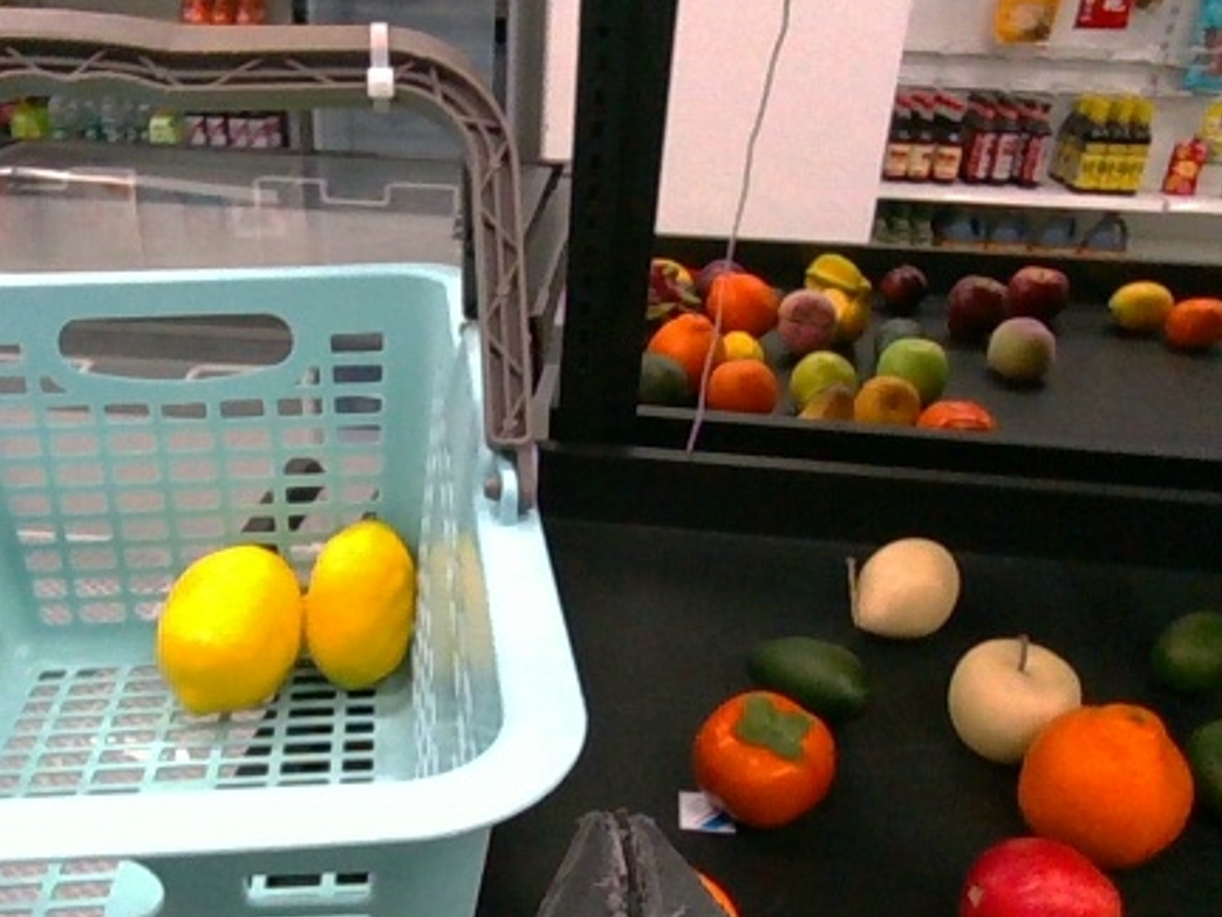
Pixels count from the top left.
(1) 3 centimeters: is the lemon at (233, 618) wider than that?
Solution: Yep.
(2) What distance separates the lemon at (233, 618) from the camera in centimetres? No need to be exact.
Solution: The lemon at (233, 618) sits about 51 centimeters away.
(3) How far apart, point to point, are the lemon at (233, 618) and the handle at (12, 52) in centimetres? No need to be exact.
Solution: The distance is about 26 centimeters.
